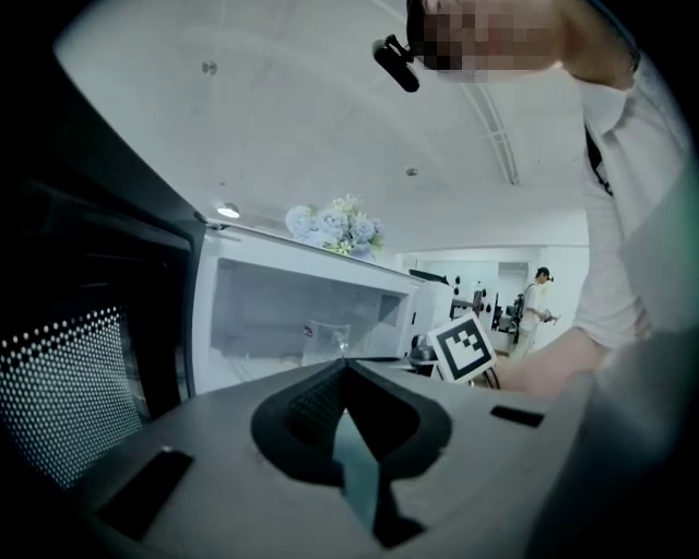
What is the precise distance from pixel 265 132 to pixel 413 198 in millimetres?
3928

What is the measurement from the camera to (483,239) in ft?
9.075

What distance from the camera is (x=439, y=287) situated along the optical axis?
0.916 ft

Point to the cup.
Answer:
(324, 341)

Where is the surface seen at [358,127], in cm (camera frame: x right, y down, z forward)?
(17.3, -267.3, 231.4)

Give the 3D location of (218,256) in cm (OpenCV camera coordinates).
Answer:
(-11.3, -1.9, 12.1)

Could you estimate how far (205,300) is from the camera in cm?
11.7

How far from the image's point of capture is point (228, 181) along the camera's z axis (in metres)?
3.920

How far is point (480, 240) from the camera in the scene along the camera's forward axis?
2823 mm

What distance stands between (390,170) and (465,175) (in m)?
1.670

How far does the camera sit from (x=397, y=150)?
2.685 metres

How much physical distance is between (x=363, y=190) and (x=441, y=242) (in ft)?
8.316

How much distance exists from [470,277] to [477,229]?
2.256 metres

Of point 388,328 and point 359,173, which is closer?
point 388,328

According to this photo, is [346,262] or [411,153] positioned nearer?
[346,262]

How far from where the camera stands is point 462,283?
4.714 m

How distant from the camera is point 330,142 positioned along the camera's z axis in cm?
275.7

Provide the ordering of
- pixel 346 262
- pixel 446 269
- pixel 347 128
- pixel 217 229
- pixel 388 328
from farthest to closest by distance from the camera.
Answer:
pixel 446 269
pixel 347 128
pixel 388 328
pixel 346 262
pixel 217 229
